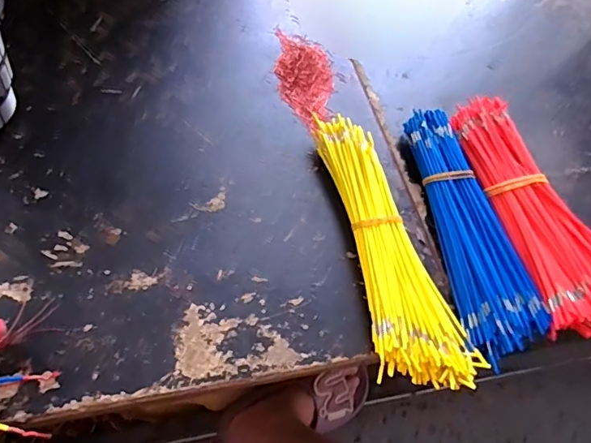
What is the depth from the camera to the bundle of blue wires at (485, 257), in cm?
46.8
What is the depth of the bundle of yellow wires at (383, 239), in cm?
44.5
